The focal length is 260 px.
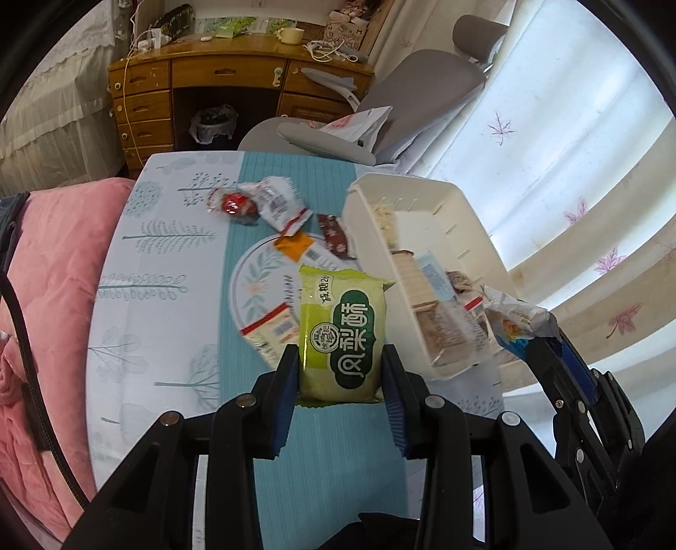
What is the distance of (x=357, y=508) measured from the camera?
9.79 inches

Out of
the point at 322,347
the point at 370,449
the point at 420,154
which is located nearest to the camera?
the point at 322,347

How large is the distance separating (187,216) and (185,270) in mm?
101

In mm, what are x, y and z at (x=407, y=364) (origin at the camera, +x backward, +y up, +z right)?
(-314, -99, 91)

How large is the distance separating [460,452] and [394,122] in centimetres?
76.3

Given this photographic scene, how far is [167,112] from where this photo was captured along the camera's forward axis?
791 millimetres

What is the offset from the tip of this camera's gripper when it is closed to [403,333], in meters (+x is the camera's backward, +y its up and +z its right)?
(-0.184, -0.023, 0.084)

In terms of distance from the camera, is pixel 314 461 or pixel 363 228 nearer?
pixel 314 461

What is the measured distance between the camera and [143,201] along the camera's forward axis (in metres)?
0.344

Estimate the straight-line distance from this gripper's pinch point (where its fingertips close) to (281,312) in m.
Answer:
0.212

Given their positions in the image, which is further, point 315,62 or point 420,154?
point 315,62

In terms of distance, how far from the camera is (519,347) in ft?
0.397

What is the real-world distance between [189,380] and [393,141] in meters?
0.686

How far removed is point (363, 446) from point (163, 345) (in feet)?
0.949

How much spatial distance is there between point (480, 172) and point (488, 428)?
1.781 ft

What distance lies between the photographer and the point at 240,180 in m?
0.421

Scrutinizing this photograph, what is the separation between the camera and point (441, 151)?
55.1cm

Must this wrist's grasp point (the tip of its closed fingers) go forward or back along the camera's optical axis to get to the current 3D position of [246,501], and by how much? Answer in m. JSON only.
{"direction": "back", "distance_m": 0.089}

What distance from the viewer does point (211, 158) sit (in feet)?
1.398

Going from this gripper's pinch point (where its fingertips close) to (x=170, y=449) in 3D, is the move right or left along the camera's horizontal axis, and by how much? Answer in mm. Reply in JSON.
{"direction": "left", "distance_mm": 47}

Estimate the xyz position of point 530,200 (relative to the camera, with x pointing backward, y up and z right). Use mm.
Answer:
(-342, 150, 337)

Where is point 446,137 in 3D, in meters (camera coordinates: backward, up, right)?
(-0.527, 0.369, 0.272)

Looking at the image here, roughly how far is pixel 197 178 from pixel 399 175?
36.1cm

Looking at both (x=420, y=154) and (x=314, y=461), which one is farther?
(x=420, y=154)

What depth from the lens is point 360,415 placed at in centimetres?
31.1

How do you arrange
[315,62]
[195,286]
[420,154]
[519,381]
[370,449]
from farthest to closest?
[315,62] > [420,154] > [519,381] > [195,286] > [370,449]

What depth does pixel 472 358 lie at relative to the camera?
11.36 inches
